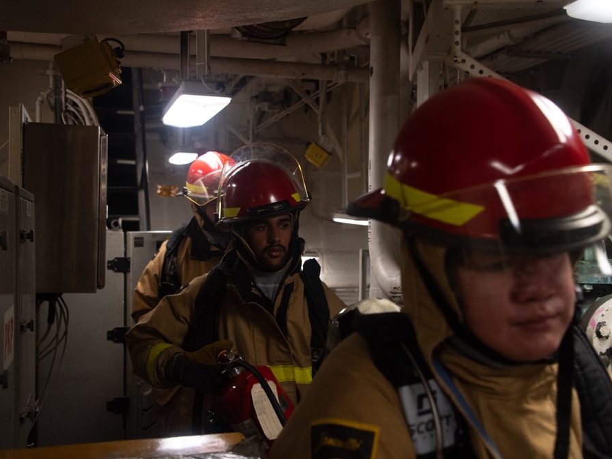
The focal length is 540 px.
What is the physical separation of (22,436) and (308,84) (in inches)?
239

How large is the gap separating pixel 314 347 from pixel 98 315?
2.75 meters

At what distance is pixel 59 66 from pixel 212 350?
6.27ft

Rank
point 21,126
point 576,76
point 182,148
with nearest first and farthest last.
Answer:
point 21,126 < point 576,76 < point 182,148

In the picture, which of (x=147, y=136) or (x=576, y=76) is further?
(x=147, y=136)

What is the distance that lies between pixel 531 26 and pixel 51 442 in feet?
15.9

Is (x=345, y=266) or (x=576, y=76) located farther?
(x=345, y=266)

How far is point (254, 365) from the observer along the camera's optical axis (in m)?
2.50

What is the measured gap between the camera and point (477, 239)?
96cm

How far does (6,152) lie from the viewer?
10.9ft

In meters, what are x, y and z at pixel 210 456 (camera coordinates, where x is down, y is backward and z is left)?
(0.60, -1.43, 0.25)

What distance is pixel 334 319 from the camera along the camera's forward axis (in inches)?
54.7

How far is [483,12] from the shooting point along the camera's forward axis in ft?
13.3

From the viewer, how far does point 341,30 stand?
5122 mm

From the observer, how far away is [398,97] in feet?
11.9

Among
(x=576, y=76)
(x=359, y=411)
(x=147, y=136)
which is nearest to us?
(x=359, y=411)

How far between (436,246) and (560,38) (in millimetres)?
3643

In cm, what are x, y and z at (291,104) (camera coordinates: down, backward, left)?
(-197, -850, 23)

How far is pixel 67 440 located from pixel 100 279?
1.98 m

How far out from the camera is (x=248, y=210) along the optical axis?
2.74m

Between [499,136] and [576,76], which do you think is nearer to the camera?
[499,136]

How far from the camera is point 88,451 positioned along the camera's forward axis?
1.53m

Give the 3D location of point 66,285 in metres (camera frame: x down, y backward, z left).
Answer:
(0.33, -3.22, 1.42)
